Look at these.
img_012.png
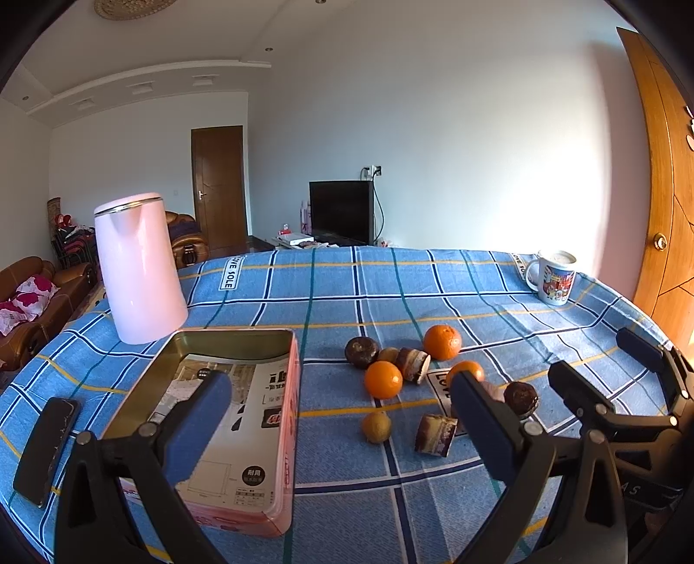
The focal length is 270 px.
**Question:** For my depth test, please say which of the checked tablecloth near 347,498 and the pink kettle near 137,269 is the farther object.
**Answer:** The pink kettle

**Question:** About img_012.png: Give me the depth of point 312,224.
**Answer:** 227.5 cm

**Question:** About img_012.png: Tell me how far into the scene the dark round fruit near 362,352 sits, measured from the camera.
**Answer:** 28.5 cm

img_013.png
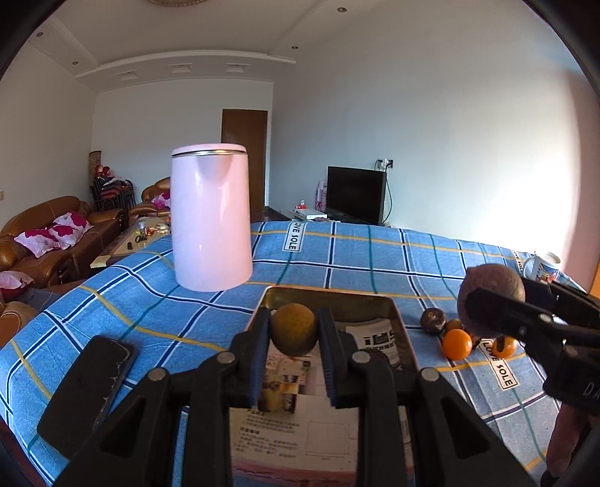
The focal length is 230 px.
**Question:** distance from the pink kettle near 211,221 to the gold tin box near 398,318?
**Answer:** 26.4 cm

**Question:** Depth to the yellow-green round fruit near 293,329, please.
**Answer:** 10.4 cm

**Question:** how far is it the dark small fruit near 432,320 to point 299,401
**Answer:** 19.4 cm

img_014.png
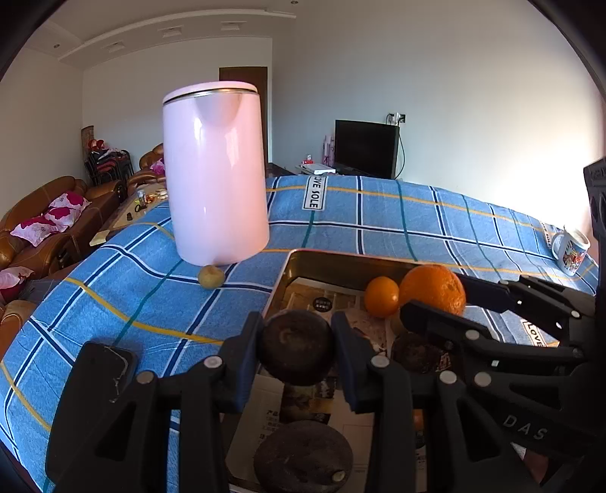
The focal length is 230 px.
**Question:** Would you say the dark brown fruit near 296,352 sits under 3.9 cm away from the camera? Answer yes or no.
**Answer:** No

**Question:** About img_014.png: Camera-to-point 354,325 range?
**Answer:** 19.8 cm

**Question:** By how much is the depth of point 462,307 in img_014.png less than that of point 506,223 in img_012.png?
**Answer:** 99.6 cm

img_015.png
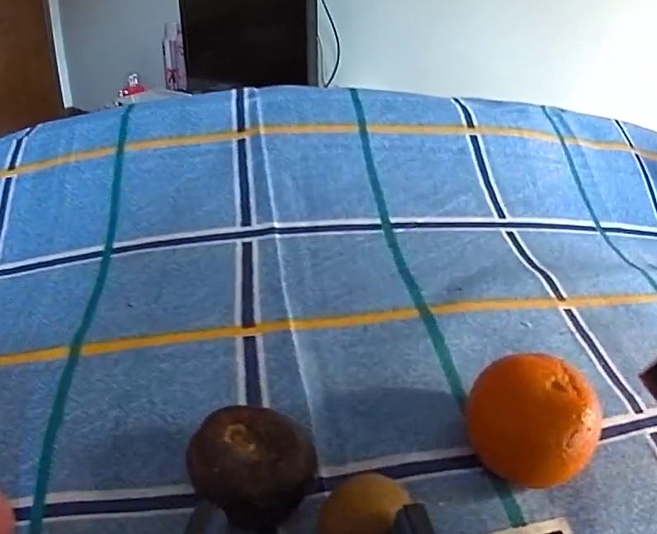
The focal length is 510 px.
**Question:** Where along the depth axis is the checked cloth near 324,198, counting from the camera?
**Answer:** 29.6 cm

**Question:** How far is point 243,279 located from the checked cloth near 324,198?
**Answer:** 7.8 cm

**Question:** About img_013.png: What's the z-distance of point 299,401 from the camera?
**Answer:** 16.7 cm

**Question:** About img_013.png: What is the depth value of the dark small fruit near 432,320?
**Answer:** 24.6 cm

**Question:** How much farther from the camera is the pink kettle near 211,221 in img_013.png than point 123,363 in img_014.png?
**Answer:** 16.4 cm

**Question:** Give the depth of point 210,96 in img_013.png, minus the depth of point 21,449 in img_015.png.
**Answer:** 309.6 cm

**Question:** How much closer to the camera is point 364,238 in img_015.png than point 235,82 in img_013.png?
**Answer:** 303.0 cm

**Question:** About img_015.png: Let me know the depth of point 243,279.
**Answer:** 24.6 cm

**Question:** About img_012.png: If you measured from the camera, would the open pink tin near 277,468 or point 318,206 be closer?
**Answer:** The open pink tin near 277,468

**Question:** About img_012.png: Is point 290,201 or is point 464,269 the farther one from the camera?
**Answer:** Point 290,201

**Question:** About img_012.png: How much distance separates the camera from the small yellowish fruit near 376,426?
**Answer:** 19.1 cm

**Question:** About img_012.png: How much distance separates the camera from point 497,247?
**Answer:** 119.1 cm

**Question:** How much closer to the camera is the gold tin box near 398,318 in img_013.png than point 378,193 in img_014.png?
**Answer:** 17.3 cm

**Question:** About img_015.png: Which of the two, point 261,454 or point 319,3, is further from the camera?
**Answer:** Point 319,3

